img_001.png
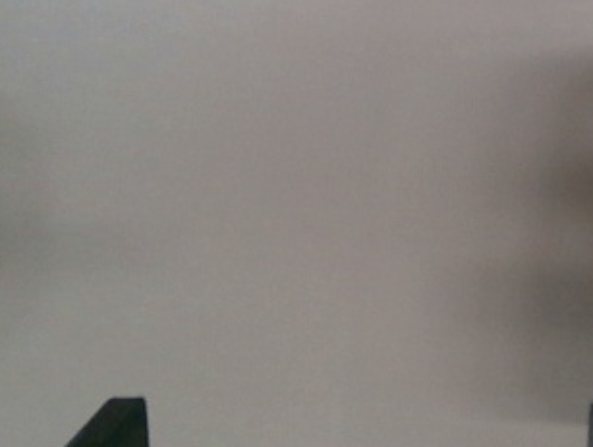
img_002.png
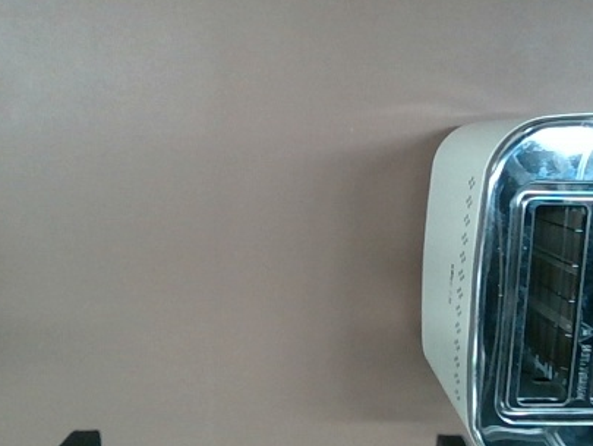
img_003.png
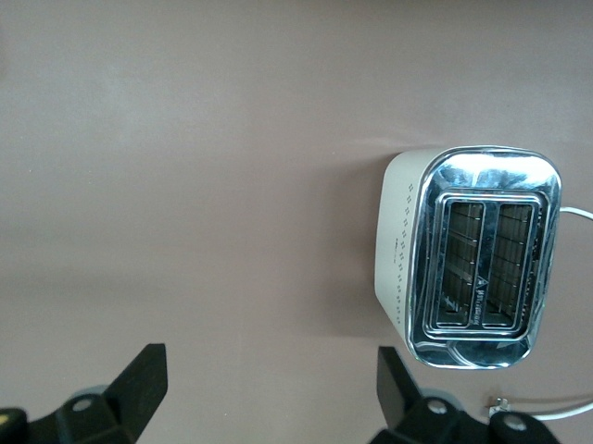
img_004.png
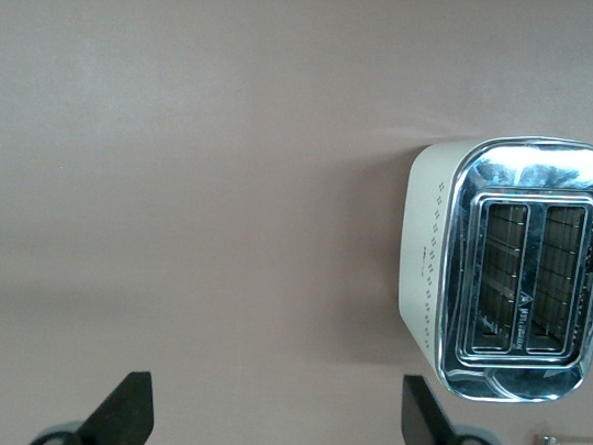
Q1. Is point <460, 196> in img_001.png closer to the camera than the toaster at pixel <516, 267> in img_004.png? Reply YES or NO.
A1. NO

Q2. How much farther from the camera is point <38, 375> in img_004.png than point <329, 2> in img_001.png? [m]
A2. 0.091 m

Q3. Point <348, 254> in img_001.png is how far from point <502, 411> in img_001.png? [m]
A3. Around 0.166 m

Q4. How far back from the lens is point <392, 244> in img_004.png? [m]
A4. Around 0.548 m

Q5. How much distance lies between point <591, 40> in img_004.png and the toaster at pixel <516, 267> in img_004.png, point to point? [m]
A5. Around 0.334 m

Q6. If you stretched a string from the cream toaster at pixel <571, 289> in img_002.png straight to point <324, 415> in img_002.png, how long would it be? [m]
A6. Around 0.293 m

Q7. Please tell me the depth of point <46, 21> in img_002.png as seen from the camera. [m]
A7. Around 0.514 m

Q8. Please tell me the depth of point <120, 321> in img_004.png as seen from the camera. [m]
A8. Around 0.568 m

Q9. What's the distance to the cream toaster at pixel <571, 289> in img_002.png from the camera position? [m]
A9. Around 0.374 m

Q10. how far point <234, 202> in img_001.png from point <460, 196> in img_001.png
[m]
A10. Around 0.159 m

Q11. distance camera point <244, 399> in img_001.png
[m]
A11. Around 0.584 m

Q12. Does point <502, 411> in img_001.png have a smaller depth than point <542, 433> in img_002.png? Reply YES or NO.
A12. NO

